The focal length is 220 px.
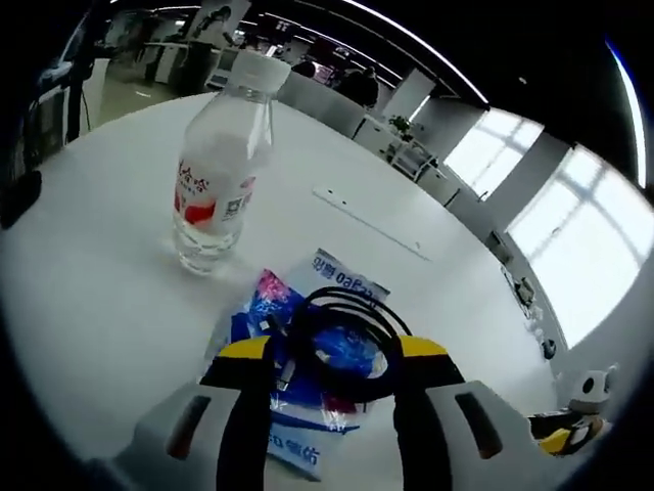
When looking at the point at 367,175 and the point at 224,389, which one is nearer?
the point at 224,389

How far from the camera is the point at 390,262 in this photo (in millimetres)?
351

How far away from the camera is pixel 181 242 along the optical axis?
137 millimetres

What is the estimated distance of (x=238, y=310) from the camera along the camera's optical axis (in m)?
0.17

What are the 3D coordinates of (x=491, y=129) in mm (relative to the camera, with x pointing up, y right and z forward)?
(2154, 2985, 2840)

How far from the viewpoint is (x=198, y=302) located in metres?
0.15

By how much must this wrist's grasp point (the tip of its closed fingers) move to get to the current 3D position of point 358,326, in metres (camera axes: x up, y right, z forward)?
(-0.027, 0.026, 0.066)

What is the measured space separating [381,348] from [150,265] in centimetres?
22.2

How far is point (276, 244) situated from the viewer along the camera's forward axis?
0.24 metres

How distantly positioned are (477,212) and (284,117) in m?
1.40

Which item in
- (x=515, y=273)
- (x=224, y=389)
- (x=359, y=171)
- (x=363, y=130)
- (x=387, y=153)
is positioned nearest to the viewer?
(x=224, y=389)

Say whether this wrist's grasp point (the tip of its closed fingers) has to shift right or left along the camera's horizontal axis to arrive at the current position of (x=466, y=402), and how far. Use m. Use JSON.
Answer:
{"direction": "right", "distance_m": 0.046}

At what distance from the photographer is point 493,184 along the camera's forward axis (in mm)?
2565

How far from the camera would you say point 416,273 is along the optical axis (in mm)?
375

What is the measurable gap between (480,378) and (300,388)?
360 mm

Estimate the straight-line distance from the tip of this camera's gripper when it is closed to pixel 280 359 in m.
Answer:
0.05

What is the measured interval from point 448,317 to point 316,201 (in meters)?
0.31

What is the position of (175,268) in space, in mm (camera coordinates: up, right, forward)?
(-22, -140, 154)

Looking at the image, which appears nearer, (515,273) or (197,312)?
(197,312)

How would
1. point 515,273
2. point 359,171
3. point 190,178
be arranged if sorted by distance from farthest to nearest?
1. point 515,273
2. point 359,171
3. point 190,178

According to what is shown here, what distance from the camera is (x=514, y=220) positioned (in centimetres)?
200.4

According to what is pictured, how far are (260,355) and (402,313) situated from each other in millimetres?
236

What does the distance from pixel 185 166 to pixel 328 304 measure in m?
0.16

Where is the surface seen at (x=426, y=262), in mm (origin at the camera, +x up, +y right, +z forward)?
(-40, 199, 430)

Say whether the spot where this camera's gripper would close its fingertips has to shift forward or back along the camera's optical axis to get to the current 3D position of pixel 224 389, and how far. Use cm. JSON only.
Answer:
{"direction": "back", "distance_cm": 6.5}

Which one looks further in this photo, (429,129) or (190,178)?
(429,129)

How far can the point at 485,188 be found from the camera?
2.69 metres
